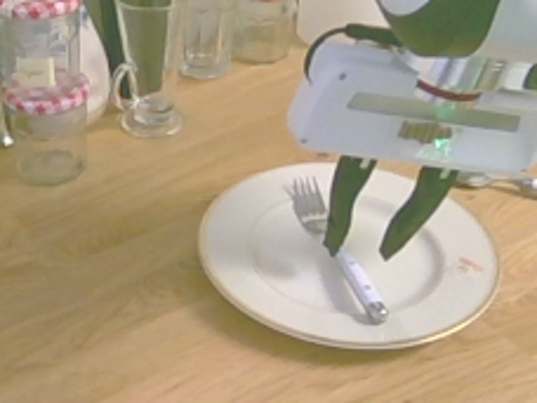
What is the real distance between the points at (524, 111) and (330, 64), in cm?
15.3
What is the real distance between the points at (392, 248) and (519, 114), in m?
0.14
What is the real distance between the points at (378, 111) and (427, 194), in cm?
9.6
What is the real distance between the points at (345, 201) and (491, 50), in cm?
23.1
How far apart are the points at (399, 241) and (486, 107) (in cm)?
13.3
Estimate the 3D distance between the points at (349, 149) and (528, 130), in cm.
13.6
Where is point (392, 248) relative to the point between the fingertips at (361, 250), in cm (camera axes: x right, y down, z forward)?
2.2, -0.2, -1.2
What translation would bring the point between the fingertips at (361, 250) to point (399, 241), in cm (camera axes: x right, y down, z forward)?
2.7, -0.8, -1.6
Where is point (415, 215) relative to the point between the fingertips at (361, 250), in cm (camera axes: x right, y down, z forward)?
3.6, -2.9, -3.0
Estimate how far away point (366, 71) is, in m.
0.65
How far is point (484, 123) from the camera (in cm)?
68.5
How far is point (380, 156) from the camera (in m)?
0.69
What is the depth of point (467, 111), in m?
0.68
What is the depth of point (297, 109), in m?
0.67
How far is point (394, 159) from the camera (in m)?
0.69
